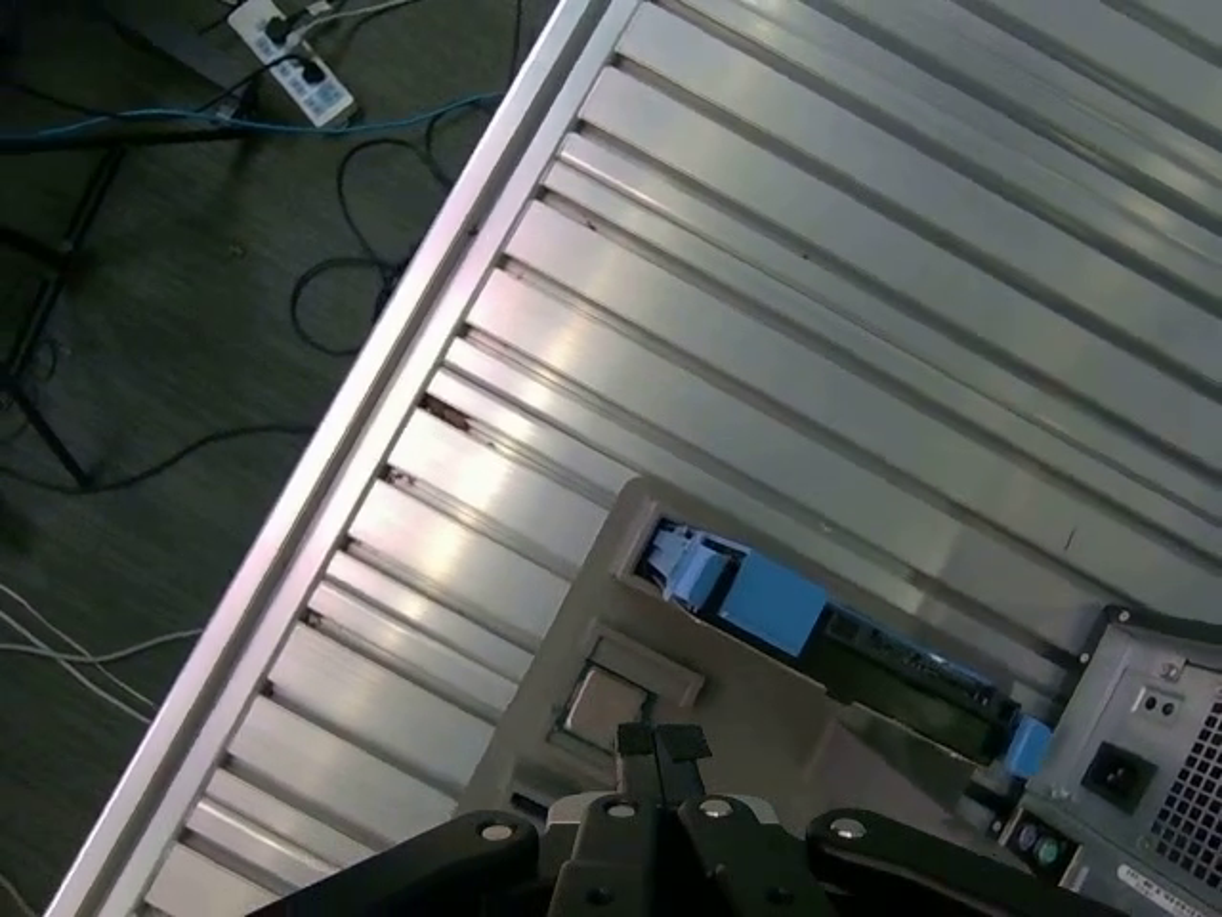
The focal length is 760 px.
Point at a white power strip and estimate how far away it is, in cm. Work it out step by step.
Position in the image: (325, 104)
Edges: (275, 77), (310, 47)
Apparent size = √((310 - 275)² + (77 - 47)²) = 46 px
Physical size ≈ 7.4 cm
Distance = focal length × physical size / apparent size = 760 × 7.4 / 46 = 122.3 cm
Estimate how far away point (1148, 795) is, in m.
0.32
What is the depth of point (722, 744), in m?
0.36
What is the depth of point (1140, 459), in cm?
38.6
